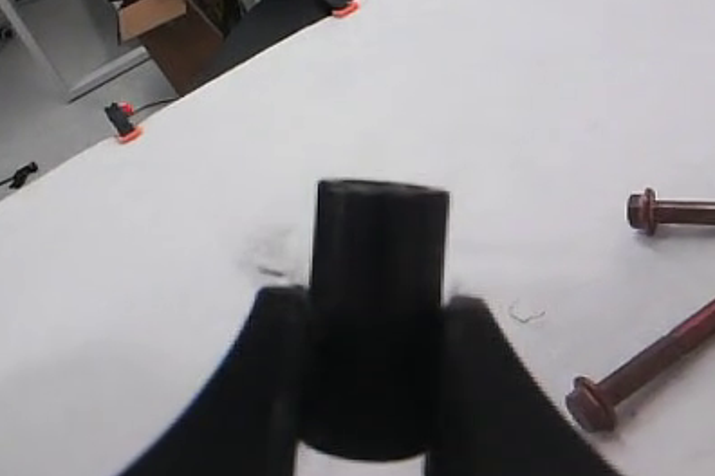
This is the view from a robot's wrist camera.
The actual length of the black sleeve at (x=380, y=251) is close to 3.4 centimetres.
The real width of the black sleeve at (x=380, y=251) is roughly 1.6 centimetres.
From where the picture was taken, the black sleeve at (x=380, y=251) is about 11.0 centimetres away.
